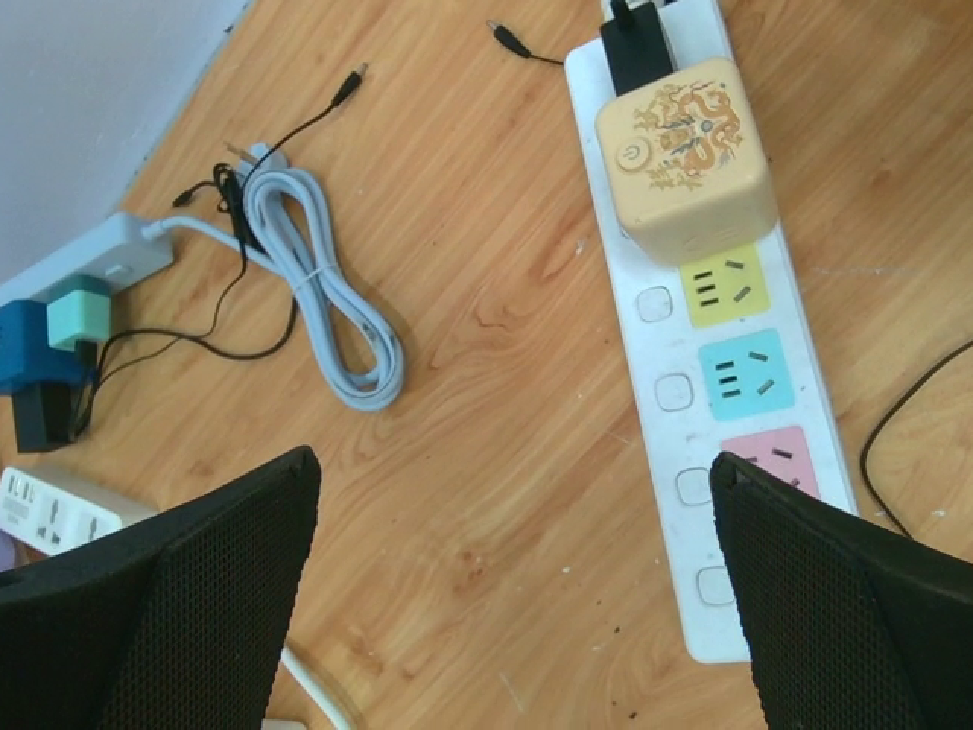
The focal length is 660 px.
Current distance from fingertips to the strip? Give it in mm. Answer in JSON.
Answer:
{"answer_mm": 158}
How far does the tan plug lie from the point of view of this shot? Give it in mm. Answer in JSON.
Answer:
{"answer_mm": 241}
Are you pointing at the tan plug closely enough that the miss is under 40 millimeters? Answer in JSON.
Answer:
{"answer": false}
